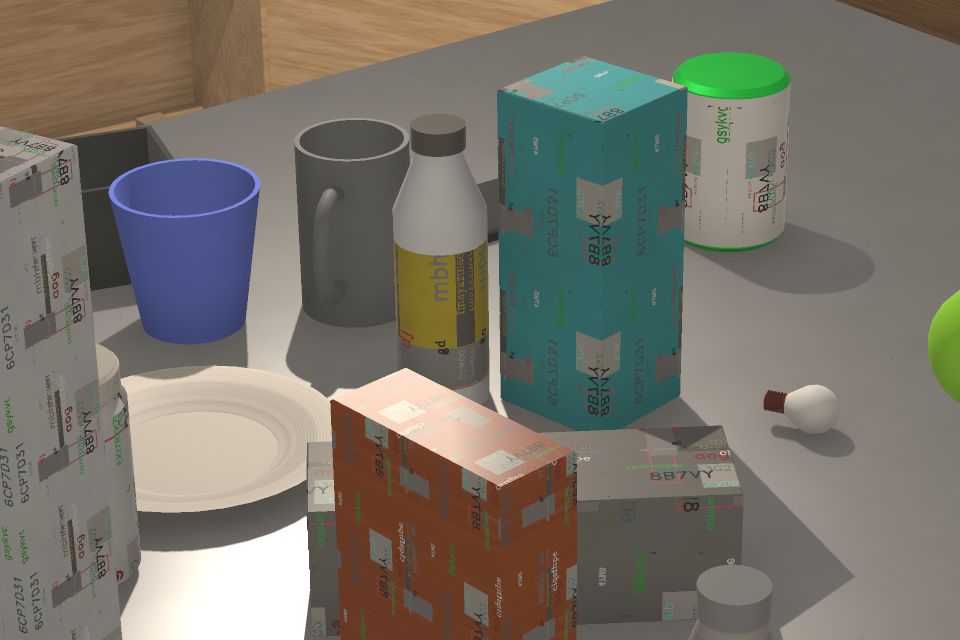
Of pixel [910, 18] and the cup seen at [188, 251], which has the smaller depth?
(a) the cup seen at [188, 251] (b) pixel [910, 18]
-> (a)
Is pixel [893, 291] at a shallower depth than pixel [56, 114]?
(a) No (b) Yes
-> (b)
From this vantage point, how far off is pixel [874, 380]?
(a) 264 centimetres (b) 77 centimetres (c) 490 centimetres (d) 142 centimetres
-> (d)
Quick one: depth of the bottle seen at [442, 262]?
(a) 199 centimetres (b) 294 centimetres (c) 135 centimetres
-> (c)
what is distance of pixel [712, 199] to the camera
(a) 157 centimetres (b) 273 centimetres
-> (a)
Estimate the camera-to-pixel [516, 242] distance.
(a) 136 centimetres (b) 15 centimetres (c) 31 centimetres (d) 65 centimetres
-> (a)
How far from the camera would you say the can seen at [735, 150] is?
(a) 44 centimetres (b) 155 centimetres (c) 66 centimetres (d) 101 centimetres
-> (b)
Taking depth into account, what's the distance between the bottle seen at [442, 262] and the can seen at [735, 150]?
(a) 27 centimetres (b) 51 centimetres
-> (a)
